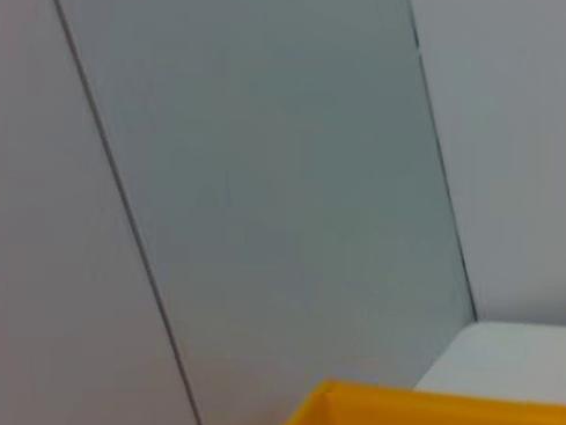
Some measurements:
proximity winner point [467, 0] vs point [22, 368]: Point [22, 368].
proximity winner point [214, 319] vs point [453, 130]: Point [214, 319].
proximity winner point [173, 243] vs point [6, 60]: Point [6, 60].
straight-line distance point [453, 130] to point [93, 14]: 44 cm.
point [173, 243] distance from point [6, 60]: 16 cm.
